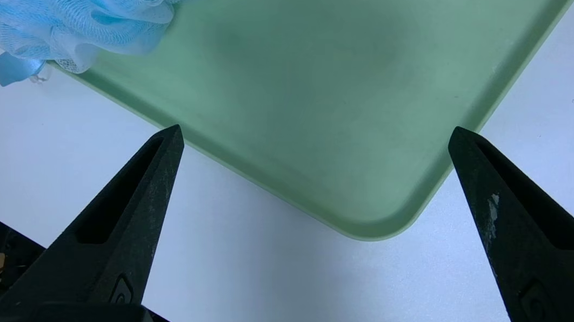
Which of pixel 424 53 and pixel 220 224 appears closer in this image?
pixel 424 53

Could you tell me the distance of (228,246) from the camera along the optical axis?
257 mm

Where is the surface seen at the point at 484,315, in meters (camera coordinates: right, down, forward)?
(0.136, 0.107, 0.244)

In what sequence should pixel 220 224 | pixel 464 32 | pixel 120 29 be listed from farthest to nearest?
pixel 220 224, pixel 464 32, pixel 120 29

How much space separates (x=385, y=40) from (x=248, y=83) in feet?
0.293

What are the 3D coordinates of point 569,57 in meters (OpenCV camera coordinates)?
(0.165, -0.060, 0.203)

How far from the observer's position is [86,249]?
0.070m

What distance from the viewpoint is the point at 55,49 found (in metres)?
0.159

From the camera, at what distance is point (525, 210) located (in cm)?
8.1

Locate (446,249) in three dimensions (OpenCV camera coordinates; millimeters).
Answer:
(107, 60, 237)

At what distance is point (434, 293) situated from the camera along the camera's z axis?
245mm

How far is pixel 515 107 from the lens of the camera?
0.697ft

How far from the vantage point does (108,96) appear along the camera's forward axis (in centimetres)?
23.6

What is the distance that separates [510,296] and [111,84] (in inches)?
9.77

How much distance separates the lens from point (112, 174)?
0.256 m

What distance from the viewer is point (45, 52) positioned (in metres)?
0.165

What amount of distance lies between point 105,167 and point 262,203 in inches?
4.70

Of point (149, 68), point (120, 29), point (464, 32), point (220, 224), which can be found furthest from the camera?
point (220, 224)

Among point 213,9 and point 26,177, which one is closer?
point 213,9

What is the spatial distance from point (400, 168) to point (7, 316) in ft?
0.683

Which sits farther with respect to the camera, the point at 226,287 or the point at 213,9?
the point at 226,287

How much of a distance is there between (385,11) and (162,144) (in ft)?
0.540
